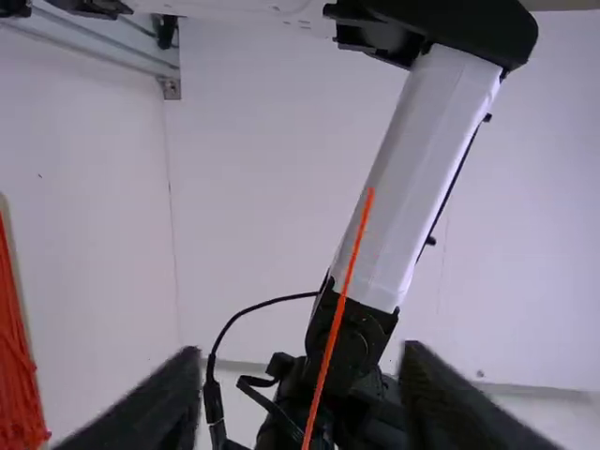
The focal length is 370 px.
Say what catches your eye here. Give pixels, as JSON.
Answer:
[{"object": "tie", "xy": [342, 292]}]

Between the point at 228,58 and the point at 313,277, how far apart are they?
1.610 feet

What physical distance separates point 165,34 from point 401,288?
2.138ft

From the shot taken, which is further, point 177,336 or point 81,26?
point 177,336

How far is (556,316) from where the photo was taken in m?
0.78

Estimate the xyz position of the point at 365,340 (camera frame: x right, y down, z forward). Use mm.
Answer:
(46, 79, 262)

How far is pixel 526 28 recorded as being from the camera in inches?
8.38

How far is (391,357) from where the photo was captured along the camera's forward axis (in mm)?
848

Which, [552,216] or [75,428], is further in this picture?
[552,216]

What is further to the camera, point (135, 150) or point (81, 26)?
point (135, 150)

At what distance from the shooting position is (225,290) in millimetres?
862

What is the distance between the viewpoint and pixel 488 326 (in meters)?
0.81

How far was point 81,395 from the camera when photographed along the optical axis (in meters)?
0.56

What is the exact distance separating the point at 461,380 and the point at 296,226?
733 millimetres

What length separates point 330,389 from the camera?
27.4 cm

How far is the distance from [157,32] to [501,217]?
0.75 meters

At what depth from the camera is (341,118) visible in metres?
0.73

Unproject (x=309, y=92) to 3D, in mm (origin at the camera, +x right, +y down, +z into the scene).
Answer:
(17, -273, 730)
